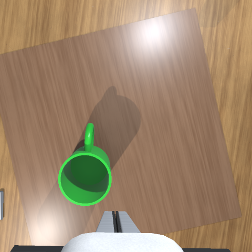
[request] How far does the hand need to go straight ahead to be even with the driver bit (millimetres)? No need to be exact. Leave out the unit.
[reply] 186
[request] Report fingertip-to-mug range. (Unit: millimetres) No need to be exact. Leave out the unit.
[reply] 191
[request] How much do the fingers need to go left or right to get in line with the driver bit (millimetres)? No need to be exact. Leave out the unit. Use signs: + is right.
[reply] -174
